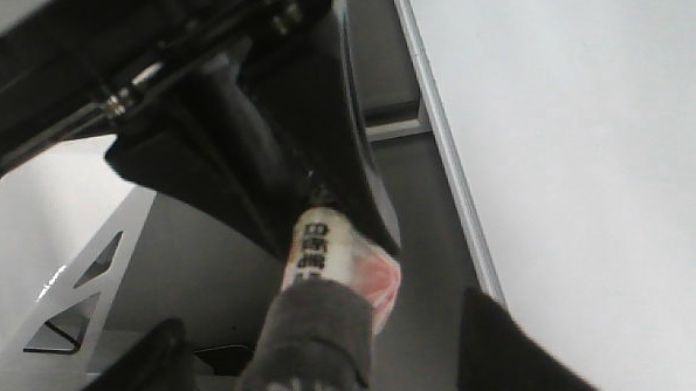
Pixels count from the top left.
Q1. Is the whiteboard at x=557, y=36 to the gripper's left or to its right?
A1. right

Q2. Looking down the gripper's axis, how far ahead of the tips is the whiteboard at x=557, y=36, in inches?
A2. 12.1 in

